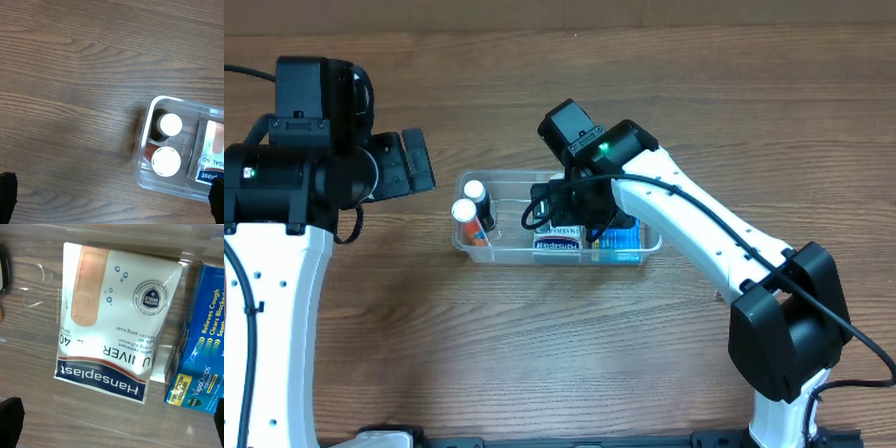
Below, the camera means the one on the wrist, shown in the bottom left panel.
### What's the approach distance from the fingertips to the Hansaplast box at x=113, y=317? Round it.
2 inches

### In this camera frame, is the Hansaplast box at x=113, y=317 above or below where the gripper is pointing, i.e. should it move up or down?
Up

